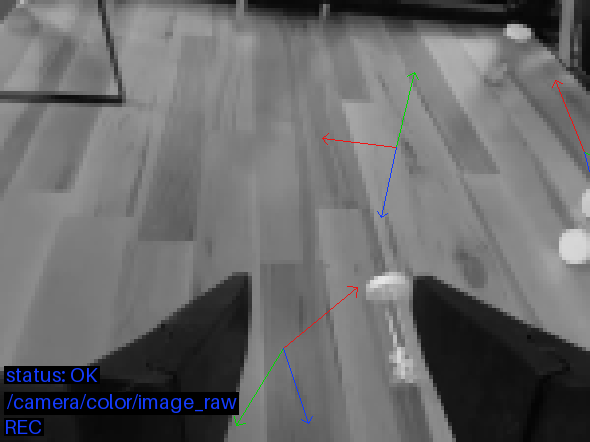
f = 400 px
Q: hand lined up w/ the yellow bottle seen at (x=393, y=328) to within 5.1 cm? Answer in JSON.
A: {"value": false}
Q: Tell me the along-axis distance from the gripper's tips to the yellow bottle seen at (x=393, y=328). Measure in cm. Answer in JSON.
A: {"value_cm": 11.5}
